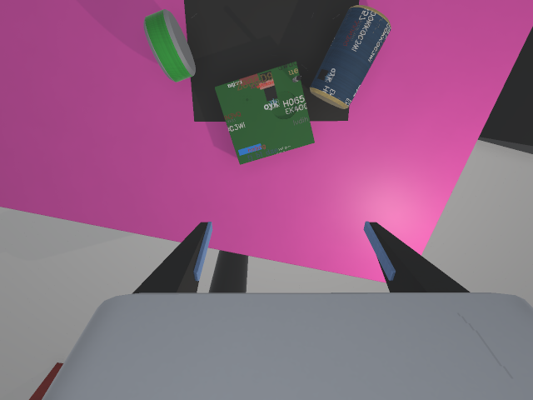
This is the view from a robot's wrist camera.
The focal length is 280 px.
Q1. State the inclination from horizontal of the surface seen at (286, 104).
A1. 0 deg

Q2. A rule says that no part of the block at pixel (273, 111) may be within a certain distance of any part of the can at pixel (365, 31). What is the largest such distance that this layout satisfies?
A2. 0.4 inches

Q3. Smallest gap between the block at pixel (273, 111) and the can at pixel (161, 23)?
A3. 1.3 inches

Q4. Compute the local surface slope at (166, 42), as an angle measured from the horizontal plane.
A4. 4 deg

